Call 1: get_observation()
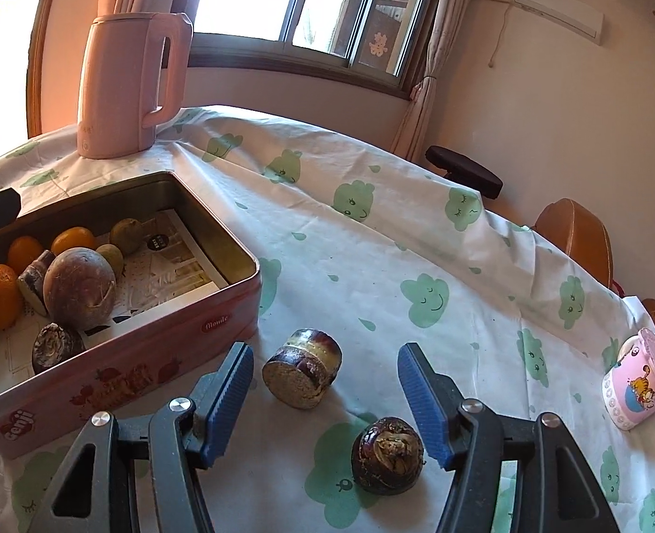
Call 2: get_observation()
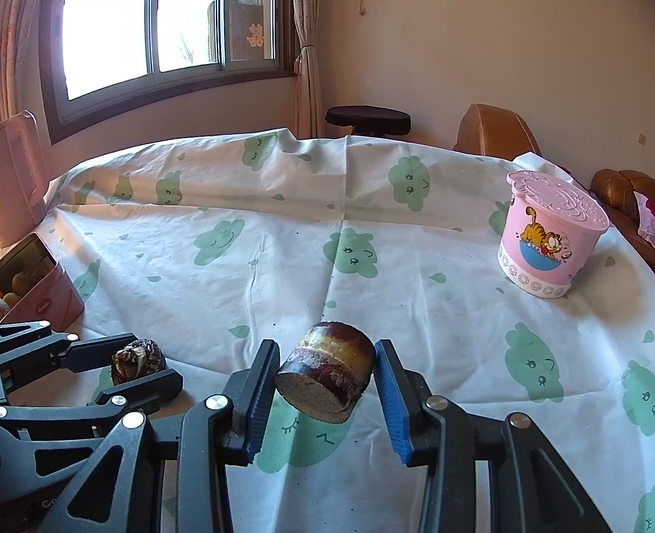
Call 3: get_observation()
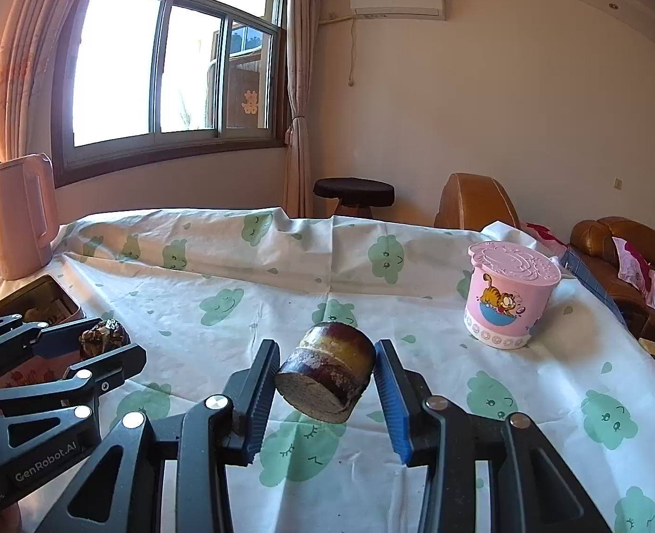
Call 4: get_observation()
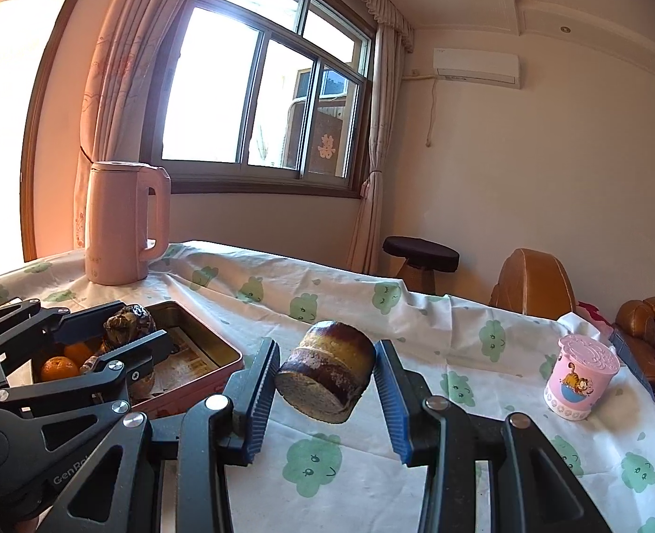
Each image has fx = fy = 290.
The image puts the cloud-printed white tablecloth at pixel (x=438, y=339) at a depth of 37.0 centimetres.
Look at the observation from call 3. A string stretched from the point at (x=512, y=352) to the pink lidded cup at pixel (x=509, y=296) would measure 6.5 centimetres.
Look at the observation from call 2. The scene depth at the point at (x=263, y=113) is 176.9 centimetres.
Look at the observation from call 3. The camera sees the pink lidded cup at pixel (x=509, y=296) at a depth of 22.1 centimetres.
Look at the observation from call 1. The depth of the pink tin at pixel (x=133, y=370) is 10.3 centimetres.
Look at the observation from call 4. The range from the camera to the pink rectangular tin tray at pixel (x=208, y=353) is 29.6 centimetres.
